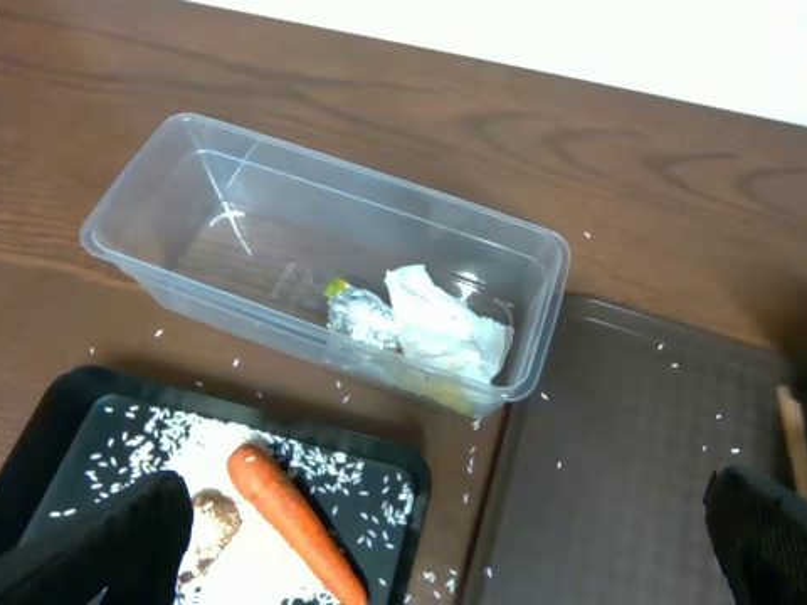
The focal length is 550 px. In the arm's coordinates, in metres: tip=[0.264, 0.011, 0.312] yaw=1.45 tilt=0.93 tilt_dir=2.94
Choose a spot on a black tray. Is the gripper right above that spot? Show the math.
Black tray: at (41, 481)
Going straight down, the gripper lands at: (396, 559)
Error right in the image ~ -0.247 m
Error up in the image ~ 0.043 m
Image right, in the arm's axes = (cos(yaw), sin(yaw)) = (cos(1.45), sin(1.45)) = (0.121, 0.993)
Image up, in the arm's axes = (-sin(yaw), cos(yaw)) = (-0.993, 0.121)
Move = error right * image right + error up * image up = -0.247 * (0.121, 0.993) + 0.043 * (-0.993, 0.121) = (-0.073, -0.240) m
Target = tip + move = (0.264, 0.011) + (-0.073, -0.240) = (0.191, -0.229) m
Distance to move = sqrt((-0.073)**2 + (-0.240)**2) = 0.251 m
Lined up (within 0.02 m)? 0.251 >= 0.02, so no
